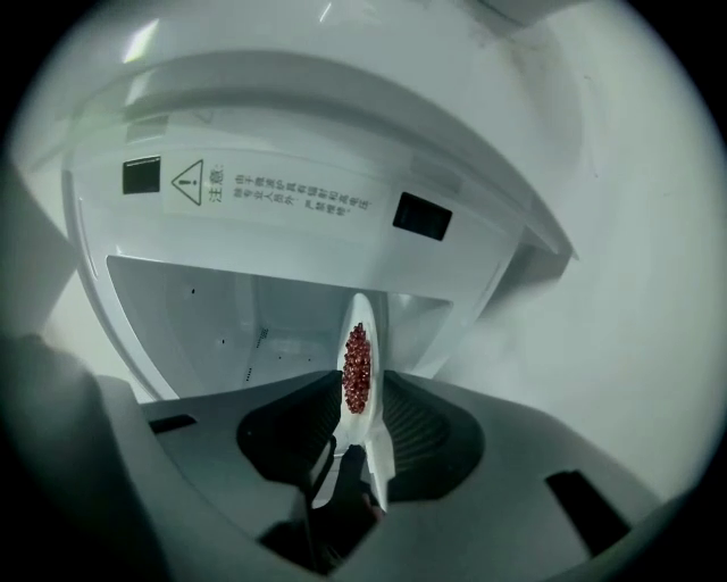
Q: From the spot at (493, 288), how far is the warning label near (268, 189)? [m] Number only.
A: 0.11
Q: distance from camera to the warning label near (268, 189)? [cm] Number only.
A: 4
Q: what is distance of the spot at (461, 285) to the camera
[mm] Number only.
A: 73
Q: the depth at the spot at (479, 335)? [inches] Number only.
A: 4
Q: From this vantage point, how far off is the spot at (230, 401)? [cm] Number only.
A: 5
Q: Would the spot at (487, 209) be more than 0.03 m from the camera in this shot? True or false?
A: true
